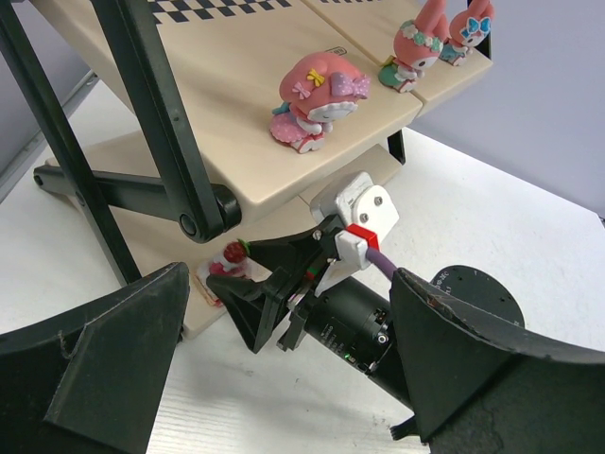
Input: Give me the width of the figurine at <322, 89>, please.
Output: 3.7 centimetres.
Input: Along whichever side is longest, how long is the figurine at <322, 89>?
Output: 6.0 centimetres.
Input: Which one is farther, camera-wise: the black frame post at <15, 46> or the pink toy at <471, 26>?
Output: The pink toy.
